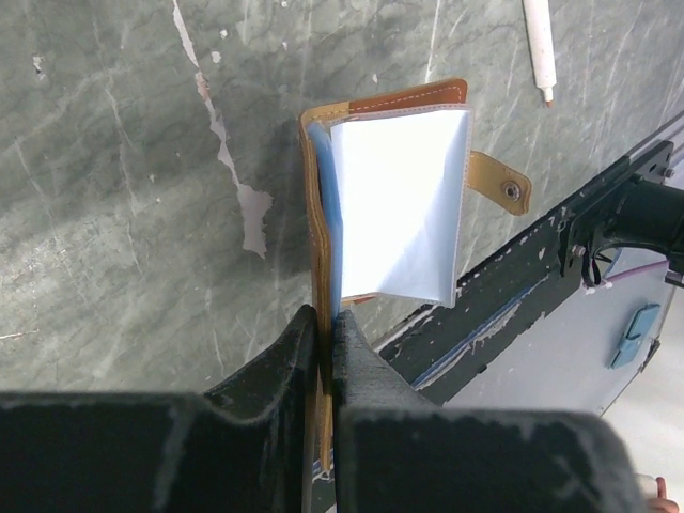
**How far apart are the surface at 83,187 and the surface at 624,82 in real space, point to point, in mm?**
419

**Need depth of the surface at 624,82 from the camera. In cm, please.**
38.7

